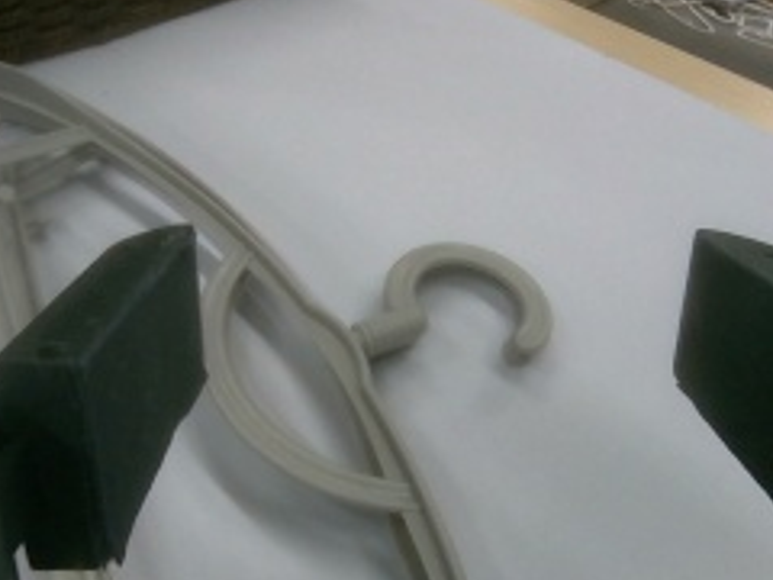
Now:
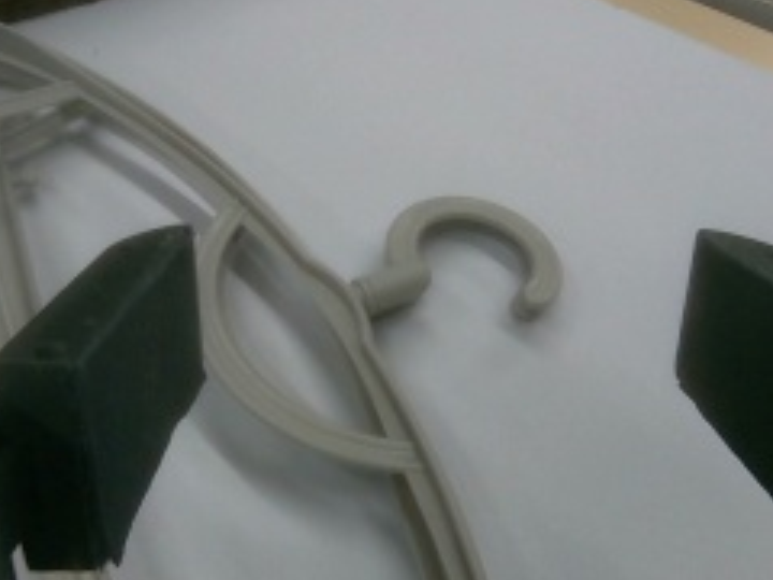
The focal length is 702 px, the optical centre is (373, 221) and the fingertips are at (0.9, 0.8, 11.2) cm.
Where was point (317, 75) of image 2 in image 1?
[318, 120]
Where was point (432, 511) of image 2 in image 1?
[427, 550]
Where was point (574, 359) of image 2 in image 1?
[565, 402]
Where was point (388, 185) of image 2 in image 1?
[386, 231]
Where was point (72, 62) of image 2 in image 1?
[84, 106]
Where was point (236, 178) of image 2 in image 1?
[241, 222]
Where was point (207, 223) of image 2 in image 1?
[215, 266]
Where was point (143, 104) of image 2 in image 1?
[151, 147]
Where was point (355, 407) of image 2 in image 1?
[355, 449]
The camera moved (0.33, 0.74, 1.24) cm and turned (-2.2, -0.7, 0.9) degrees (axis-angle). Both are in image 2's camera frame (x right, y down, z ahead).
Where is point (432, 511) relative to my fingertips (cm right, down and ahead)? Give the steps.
Match in image 1: (427, 550)
Lens distortion: small
With the camera's turn undone = (427, 550) rotated by (2.2, 0.7, -0.9) degrees = (440, 517)
Shift in x = 440 − 432 = 8 px, too small to triangulate
Depth ≈ 19.1 cm
Right of the camera = (x − centre x) × depth / focal length = (432 − 373) × 19.1 / 702 = 1.6 cm
Down from the camera = (y − centre y) × depth / focal length = (511 − 221) × 19.1 / 702 = 7.9 cm
Offset = (right, down, depth) − fingertips = (1.6, 7.9, 19.1) − (0.9, 0.8, 11.2) = (0.7, 7.1, 7.9) cm
Is that point where the fingertips would close? no
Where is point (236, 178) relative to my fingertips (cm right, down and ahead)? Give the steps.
Match in image 1: (241, 222)
Lens distortion: small
With the camera's turn undone = (241, 222) rotated by (2.2, 0.7, -0.9) degrees = (250, 197)
Shift in y = 197 − 178 = 19 px
Pixels from centre = 197 − 221 = -24 px
Depth = (focal length × move down − pixels from centre × move ahead) / shift = (702 × 0.74 − (-24) × 1.24) / 19 = (519.48 − (-29.76)) / 19 = 549.24 / 19 = 28.9 cm
Right of the camera = (x − centre x) × depth / focal length = (236 − 373) × 28.9 / 702 = -5.6 cm
Down from the camera = (y − centre y) × depth / focal length = (178 − 221) × 28.9 / 702 = -1.8 cm
Offset = (right, down, depth) − fingertips = (-5.6, -1.8, 28.9) − (0.9, 0.8, 11.2) = (-6.5, -2.6, 17.7) cm
Is that point where the fingertips would close? no
